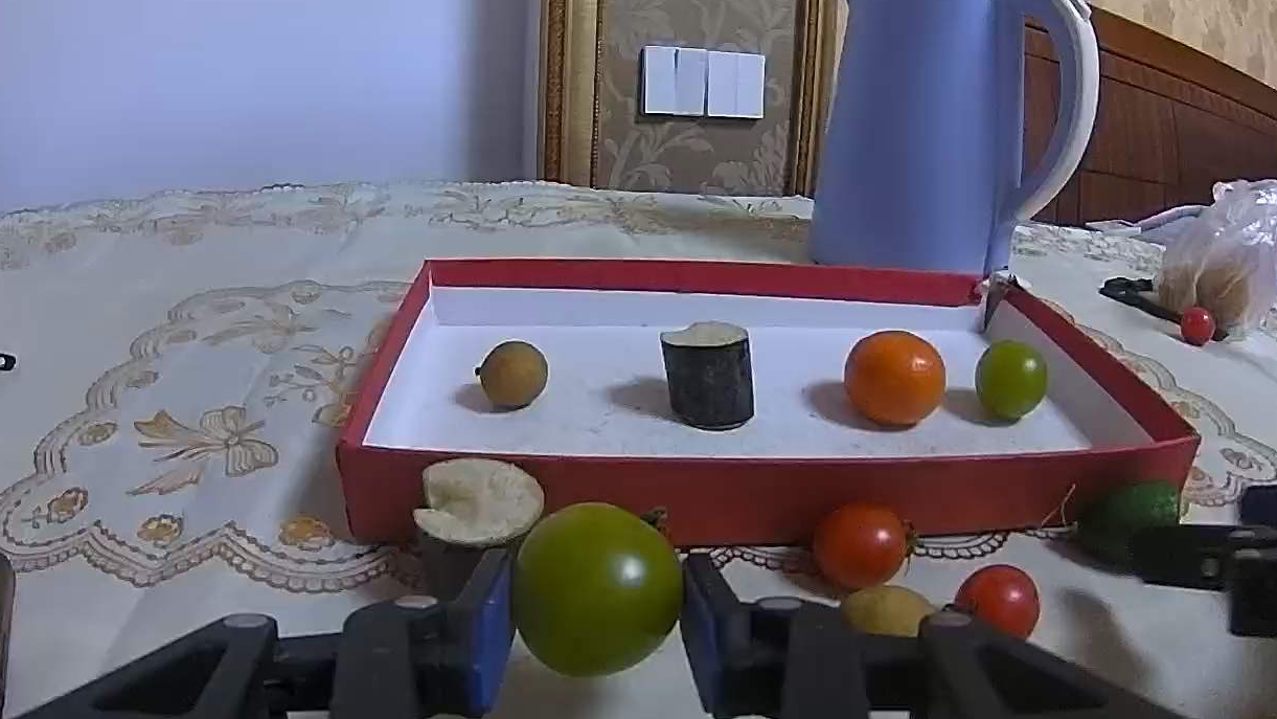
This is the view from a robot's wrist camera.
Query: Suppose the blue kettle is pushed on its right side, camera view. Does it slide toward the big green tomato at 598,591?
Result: Yes
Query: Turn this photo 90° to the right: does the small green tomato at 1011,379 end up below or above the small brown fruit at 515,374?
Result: Below
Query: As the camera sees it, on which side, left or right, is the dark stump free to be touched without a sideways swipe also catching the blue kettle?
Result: Left
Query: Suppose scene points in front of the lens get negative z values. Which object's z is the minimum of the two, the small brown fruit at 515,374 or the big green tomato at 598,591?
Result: The small brown fruit
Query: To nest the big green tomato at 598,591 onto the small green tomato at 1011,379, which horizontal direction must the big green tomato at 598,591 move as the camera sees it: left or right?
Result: Right
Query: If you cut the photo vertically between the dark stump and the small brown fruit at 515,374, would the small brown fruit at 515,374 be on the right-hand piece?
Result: No
